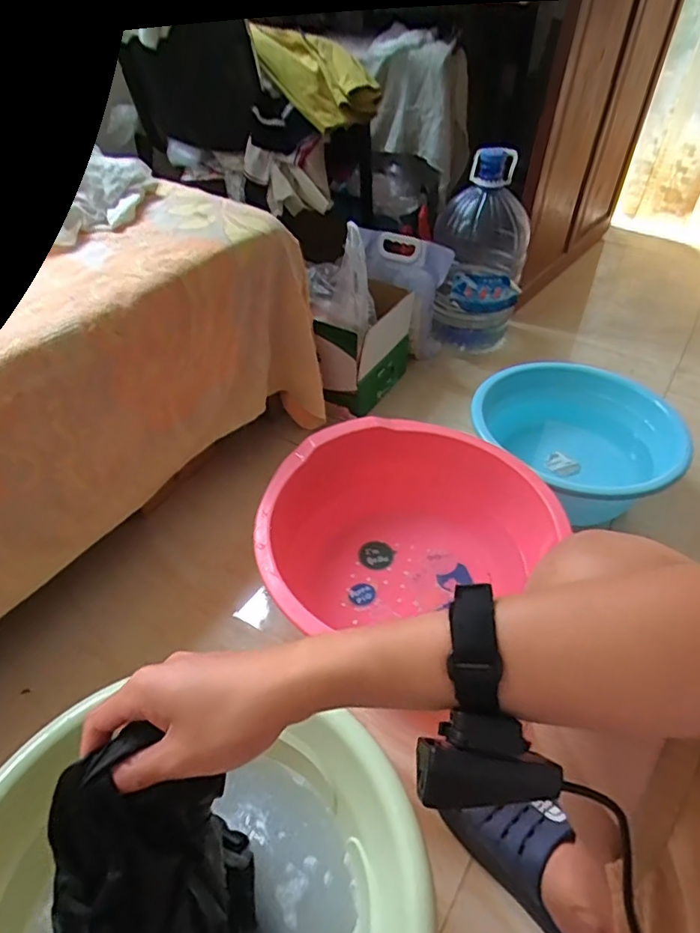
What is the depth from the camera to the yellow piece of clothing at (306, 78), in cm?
120.9
